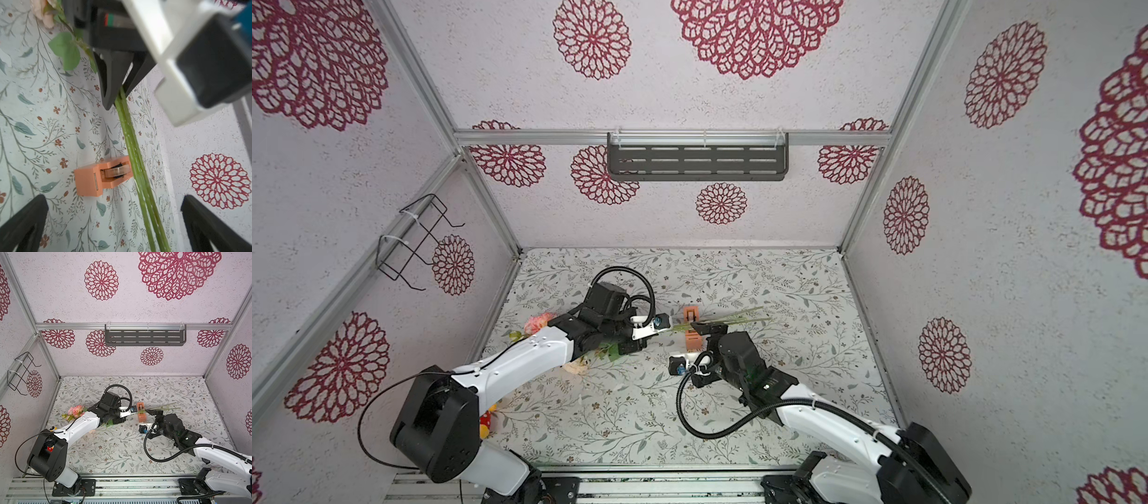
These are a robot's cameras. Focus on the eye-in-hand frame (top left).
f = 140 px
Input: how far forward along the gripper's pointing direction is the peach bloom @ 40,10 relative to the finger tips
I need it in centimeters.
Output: Roughly 28.8 centimeters
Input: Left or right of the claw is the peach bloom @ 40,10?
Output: Left
